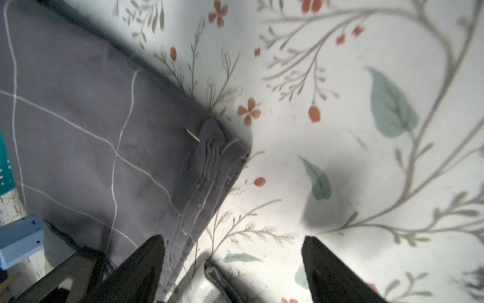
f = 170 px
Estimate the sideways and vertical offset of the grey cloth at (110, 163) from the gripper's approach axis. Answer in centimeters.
9.9 centimeters left, 2.0 centimeters up
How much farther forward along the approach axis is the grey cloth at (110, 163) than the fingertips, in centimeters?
5.0 centimeters
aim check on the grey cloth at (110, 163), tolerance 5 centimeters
Nope
